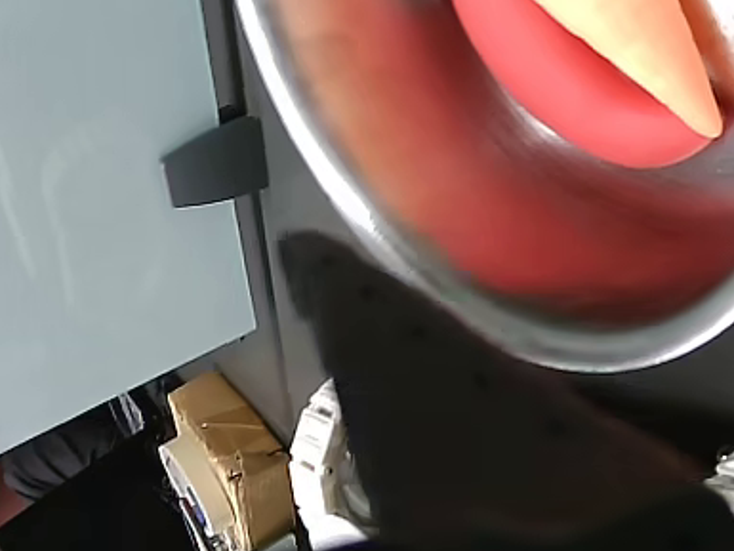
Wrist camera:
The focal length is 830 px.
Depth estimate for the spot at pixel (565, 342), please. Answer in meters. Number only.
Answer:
0.221
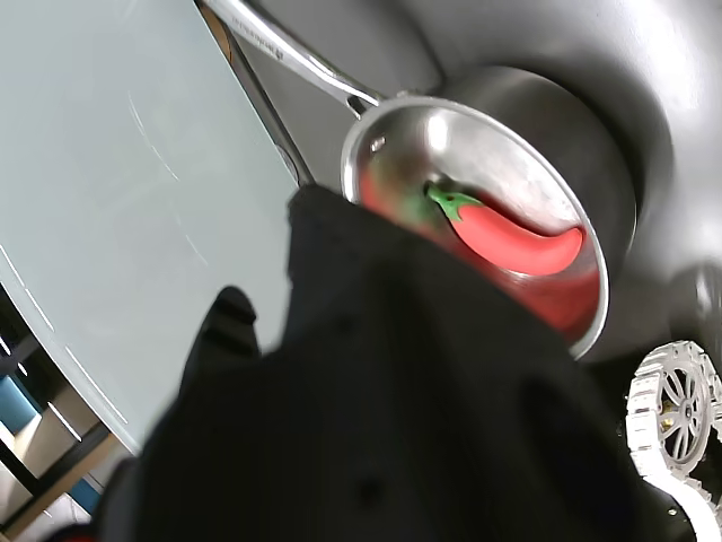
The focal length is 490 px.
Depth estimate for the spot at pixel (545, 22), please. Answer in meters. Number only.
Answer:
0.255
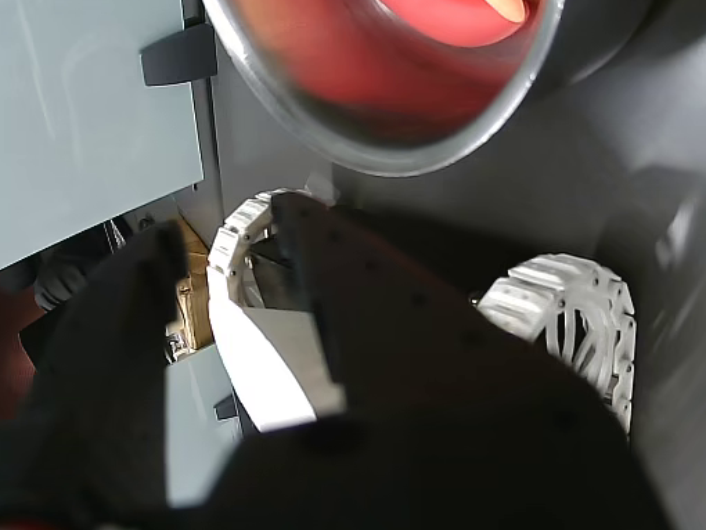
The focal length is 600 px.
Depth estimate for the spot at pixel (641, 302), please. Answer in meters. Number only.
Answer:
0.257
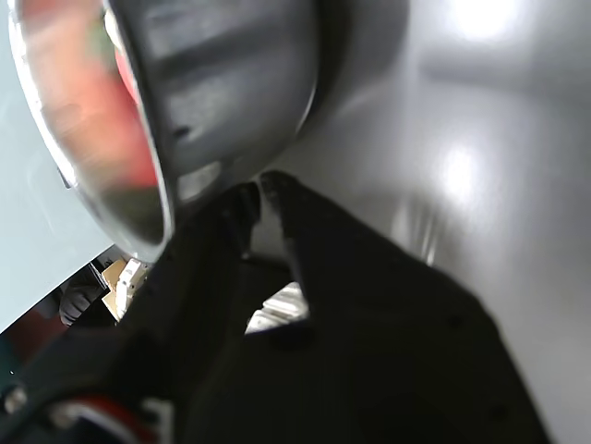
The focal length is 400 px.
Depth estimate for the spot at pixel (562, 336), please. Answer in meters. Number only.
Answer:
0.156
